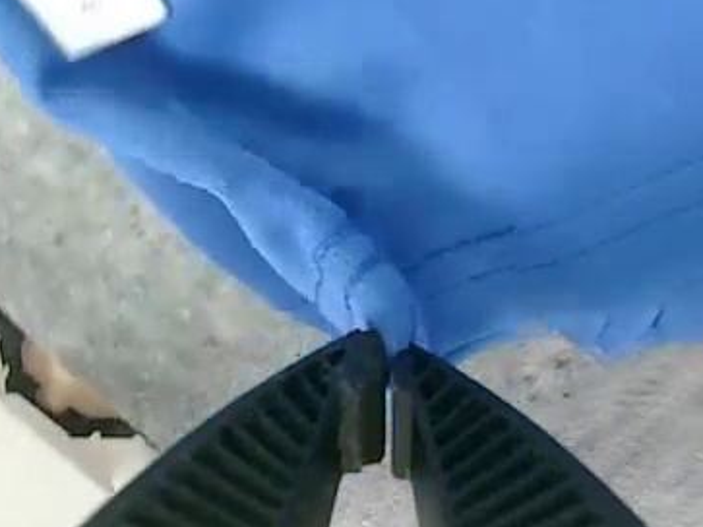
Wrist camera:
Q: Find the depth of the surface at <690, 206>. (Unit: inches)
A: Approx. 5.5 inches.
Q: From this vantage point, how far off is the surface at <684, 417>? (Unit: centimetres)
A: Approx. 18.5 centimetres.
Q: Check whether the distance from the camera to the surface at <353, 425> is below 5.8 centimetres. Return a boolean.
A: False
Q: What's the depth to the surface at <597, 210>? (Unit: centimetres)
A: Approx. 14.6 centimetres.
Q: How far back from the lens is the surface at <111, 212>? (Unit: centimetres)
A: Approx. 20.2 centimetres.
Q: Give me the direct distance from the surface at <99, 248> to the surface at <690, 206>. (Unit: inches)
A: Approx. 5.3 inches.
